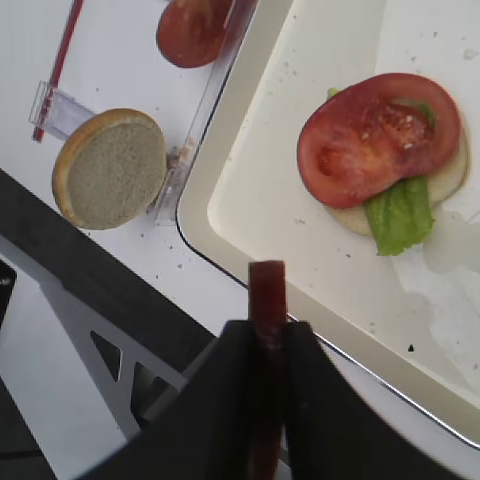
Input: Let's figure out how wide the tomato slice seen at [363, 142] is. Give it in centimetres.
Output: 5.9 centimetres
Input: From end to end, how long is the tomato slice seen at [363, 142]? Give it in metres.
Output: 0.091 metres
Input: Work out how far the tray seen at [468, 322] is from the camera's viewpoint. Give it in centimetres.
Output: 27.8 centimetres
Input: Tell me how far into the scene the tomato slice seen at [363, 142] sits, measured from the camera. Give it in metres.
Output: 0.272 metres
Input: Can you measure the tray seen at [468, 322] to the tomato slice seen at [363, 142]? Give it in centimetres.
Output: 11.8 centimetres
